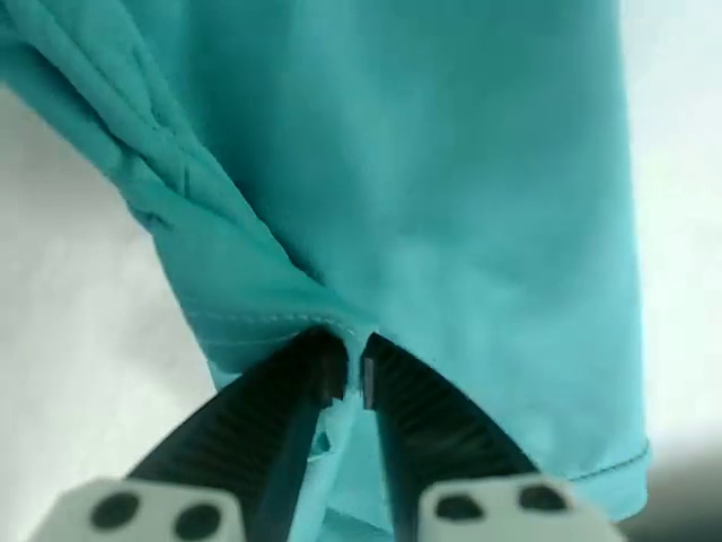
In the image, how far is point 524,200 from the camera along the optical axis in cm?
12.8

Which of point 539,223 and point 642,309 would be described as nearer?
point 539,223

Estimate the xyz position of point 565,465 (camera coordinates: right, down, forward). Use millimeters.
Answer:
(59, 59, 155)

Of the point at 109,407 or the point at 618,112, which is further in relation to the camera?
the point at 109,407

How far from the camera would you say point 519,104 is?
0.391ft

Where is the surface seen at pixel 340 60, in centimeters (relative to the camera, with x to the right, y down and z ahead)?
(-0.7, -4.8, 11.5)

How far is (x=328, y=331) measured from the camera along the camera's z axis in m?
0.131

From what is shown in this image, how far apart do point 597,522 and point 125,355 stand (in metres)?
0.143

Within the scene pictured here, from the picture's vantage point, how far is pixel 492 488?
0.076 m

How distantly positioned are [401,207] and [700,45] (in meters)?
0.083

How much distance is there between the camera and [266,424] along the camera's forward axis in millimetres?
95

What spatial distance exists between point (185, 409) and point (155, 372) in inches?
0.66

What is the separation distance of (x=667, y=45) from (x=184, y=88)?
0.118 meters

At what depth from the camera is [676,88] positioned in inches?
5.04

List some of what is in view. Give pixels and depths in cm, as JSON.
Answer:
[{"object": "teal shirt", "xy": [451, 171], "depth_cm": 12.7}]

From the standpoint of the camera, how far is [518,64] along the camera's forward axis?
0.116 metres

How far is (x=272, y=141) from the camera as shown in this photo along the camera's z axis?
125 millimetres
